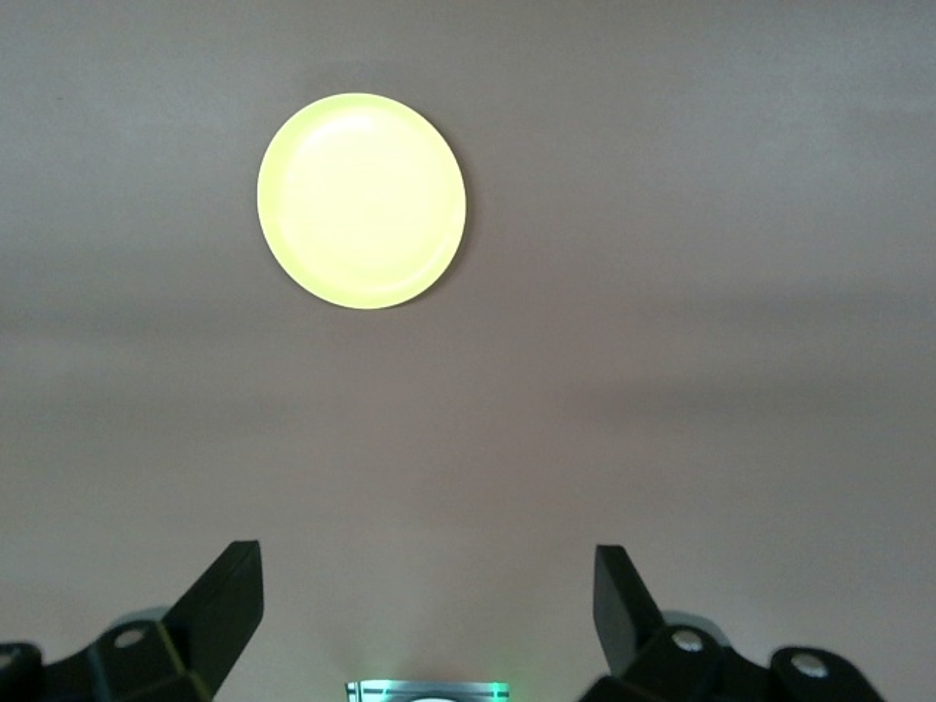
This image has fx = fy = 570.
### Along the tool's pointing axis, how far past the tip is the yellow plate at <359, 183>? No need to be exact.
0.37 m.

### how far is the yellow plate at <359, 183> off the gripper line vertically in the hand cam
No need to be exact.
About 0.17 m up.

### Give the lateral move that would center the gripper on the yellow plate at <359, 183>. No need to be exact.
Maybe 0.09 m to the left.

